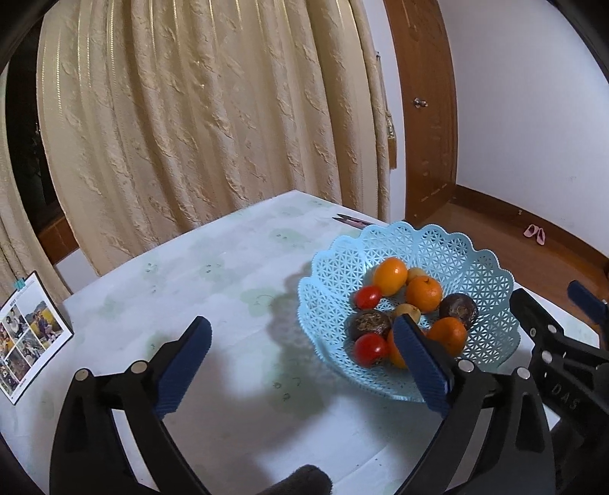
**Question:** Camera distance of the point at (158,282)?
A. 546 mm
B. 344 mm
C. 865 mm
D. 1371 mm
**Answer:** B

**Question:** I want to know how far the point at (314,165) is from the camera.
A. 206 mm
B. 823 mm
C. 519 mm
D. 327 mm
**Answer:** B

**Question:** camera to the point at (175,171) distance pls
A. 280 mm
B. 508 mm
**Answer:** B

**Question:** Give me the range from the camera to the point at (169,106).
A. 894 mm
B. 285 mm
C. 505 mm
D. 161 mm
**Answer:** C

**Question:** Tell me how far it is between the point at (314,165) and the point at (153,252).
A. 629 mm
B. 2883 mm
C. 1347 mm
**Answer:** A

**Question:** At what distance from the camera does the point at (202,418) appear?
A. 88 mm
B. 159 mm
C. 27 mm
D. 48 mm
**Answer:** B

